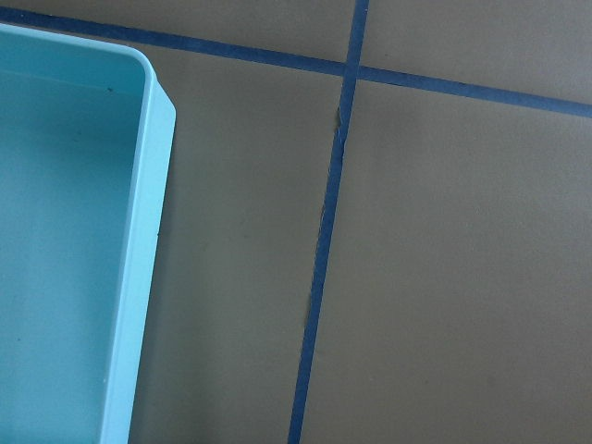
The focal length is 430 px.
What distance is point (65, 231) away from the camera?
0.327 meters

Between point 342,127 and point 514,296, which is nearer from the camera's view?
point 342,127

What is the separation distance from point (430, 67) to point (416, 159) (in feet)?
0.238

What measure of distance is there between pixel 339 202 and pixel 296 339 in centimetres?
11.9

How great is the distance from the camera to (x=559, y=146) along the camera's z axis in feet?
1.156

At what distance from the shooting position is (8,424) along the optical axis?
33.8 centimetres

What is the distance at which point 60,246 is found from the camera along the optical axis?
12.89 inches

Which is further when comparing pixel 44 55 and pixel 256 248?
pixel 256 248

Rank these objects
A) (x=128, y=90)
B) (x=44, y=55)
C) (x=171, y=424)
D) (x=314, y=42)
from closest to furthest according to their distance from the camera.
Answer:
(x=44, y=55), (x=128, y=90), (x=314, y=42), (x=171, y=424)

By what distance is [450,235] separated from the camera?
0.353m

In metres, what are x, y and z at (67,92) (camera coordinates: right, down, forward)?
(-0.171, -0.096, 0.317)

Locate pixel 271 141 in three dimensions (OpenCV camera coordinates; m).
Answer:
(-0.020, -0.063, 0.336)

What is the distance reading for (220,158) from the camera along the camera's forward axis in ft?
1.098

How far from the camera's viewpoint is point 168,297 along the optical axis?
1.124ft

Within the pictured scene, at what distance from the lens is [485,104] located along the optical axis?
345 millimetres

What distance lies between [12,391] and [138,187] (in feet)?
0.742

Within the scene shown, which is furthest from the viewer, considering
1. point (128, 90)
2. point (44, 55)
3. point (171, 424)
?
point (171, 424)

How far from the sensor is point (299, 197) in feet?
1.122

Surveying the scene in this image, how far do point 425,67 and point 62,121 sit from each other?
281mm

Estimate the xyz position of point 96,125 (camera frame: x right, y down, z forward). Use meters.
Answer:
(-0.151, -0.072, 0.321)

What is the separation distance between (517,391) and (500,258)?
12.0 centimetres

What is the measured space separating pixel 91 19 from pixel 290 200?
0.201 metres
